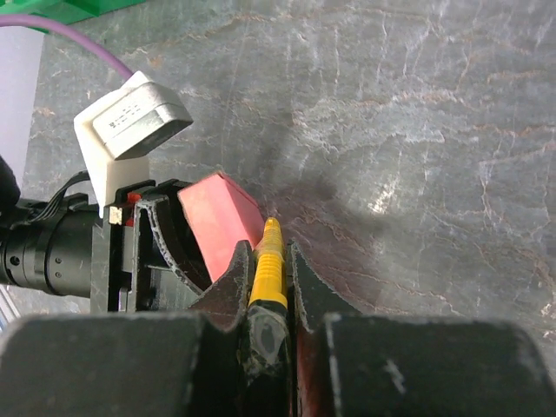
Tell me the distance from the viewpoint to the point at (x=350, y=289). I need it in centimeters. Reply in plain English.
From where the picture was taken, the point at (x=350, y=289) is about 21.1 cm away.
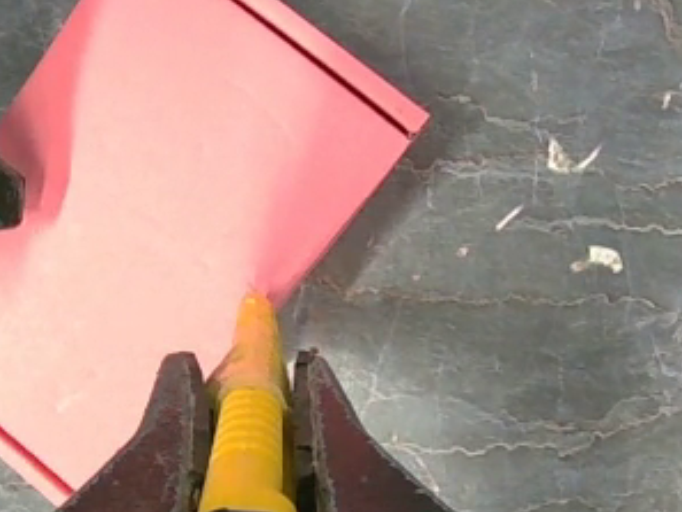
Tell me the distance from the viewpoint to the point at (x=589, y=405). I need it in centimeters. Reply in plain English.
From where the picture was taken, the point at (x=589, y=405) is about 20.8 cm away.
